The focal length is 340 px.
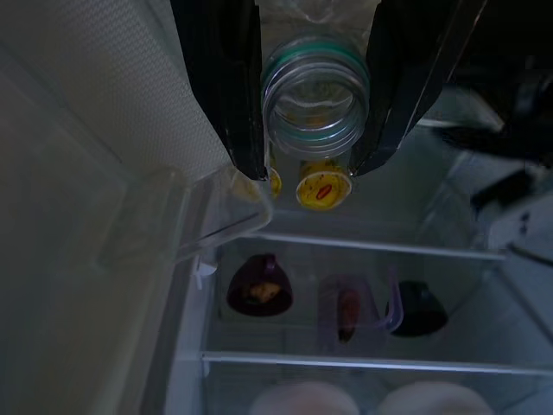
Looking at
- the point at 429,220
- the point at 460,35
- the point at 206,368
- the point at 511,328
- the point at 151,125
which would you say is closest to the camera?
the point at 460,35

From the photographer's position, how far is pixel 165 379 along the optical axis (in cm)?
18.8

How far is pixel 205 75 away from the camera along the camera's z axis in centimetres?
6.9

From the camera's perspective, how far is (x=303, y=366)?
1.328ft

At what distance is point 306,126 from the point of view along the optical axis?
9.5 centimetres

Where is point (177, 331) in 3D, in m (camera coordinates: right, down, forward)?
(-0.062, 0.073, 0.215)

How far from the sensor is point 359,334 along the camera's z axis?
0.49 meters

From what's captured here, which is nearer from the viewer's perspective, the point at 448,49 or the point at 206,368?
the point at 448,49

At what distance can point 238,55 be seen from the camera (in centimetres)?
6.6

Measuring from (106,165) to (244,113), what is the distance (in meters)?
0.16

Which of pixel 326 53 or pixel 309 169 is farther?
pixel 309 169

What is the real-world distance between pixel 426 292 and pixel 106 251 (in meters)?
0.49

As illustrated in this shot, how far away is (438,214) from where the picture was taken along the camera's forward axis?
2.426ft

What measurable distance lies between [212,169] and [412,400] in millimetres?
379

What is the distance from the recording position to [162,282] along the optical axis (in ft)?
0.59

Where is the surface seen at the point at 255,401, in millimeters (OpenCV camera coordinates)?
(-28, 232, 427)

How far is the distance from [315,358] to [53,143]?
1.119ft

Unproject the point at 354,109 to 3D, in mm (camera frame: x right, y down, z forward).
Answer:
(20, -27, 90)

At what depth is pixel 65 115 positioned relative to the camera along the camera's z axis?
182mm

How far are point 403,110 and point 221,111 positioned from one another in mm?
40

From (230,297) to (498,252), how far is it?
1.433 ft

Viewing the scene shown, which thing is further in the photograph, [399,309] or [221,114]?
[399,309]

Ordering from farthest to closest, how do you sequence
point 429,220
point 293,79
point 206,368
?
point 429,220
point 206,368
point 293,79
